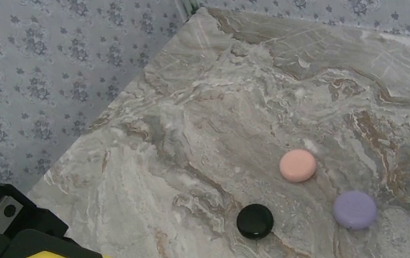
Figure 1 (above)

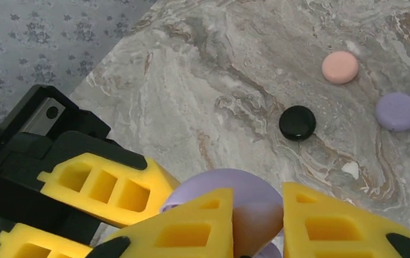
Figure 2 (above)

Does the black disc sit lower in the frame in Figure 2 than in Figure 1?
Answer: no
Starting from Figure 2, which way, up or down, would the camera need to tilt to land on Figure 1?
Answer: up
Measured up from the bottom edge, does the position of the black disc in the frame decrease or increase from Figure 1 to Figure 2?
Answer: increase
